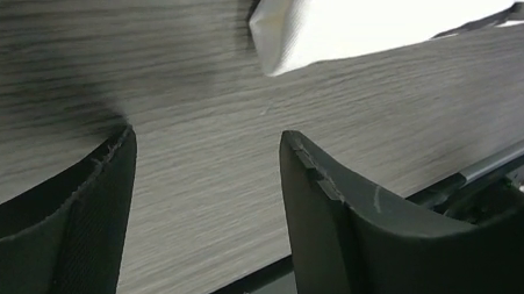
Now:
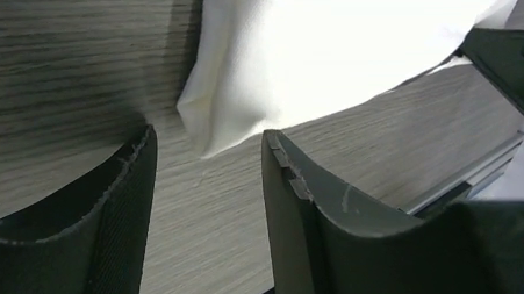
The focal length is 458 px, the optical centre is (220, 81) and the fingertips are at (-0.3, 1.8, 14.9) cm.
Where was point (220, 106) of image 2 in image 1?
[291, 26]
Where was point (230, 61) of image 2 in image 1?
out of view
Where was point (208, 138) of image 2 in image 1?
[278, 59]
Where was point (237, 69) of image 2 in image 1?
out of view
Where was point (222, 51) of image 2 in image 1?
out of view
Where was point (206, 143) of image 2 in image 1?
[277, 64]
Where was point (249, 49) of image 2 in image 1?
out of view
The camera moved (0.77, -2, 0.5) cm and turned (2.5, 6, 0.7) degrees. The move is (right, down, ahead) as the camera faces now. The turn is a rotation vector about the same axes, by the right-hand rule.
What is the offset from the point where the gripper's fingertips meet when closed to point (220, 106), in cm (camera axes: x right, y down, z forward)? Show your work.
In image 1: (291, 26)
Lens distortion: small
Without the rotation = (291, 26) rotated by (-2.5, -6, -0.7) degrees = (242, 46)
Shift in y = 46 - 106 = -60 px
Pixels from centre = 46 - 81 = -35 px
Depth = (focal length * move down - pixels from centre * move ahead) / shift = (458 * (-2) - (-35) * 0.5) / (-60) = (-916 - (-17.5)) / (-60) = -898.5 / (-60) = 15.0 cm
Right of the camera = (x - centre x) * depth / focal length = (220 - 220) * 15.0 / 458 = 0.0 cm
Down from the camera = (y - centre y) * depth / focal length = (106 - 81) * 15.0 / 458 = 0.8 cm
From the fingertips = (right, down, depth) - fingertips = (0.0, 0.8, 15.0) - (-0.3, 1.8, 14.9) = (0.3, -1.0, 0.1) cm
Between the fingers? maybe
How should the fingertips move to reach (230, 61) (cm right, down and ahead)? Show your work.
In image 1: out of view, so can't triangulate
Estimated depth ~ 13.3 cm
Right of the camera = (x - centre x) * depth / focal length = (230 - 220) * 13.3 / 458 = 0.3 cm
Down from the camera = (y - centre y) * depth / focal length = (61 - 81) * 13.3 / 458 = -0.6 cm
From the fingertips = (right, down, depth) - fingertips = (0.3, -0.6, 13.3) - (-0.3, 1.8, 14.9) = (0.6, -2.4, -1.6) cm
Between the fingers? no
